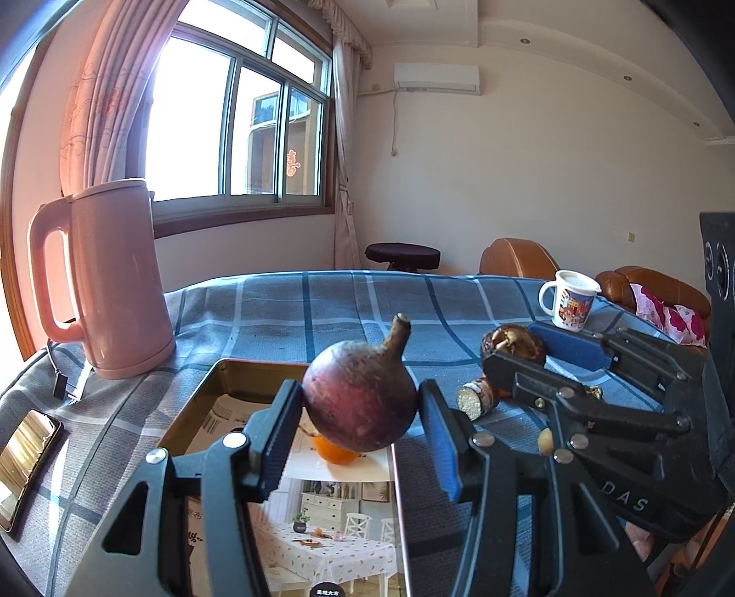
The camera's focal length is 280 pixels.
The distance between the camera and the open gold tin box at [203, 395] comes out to 19.7 cm.
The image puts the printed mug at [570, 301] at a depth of 41.0 cm.
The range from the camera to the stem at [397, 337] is 11.5 cm.
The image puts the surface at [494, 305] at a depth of 47.4 cm.
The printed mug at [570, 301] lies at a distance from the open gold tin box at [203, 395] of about 56.5 cm.
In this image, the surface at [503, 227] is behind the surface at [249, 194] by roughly 76.2 cm.
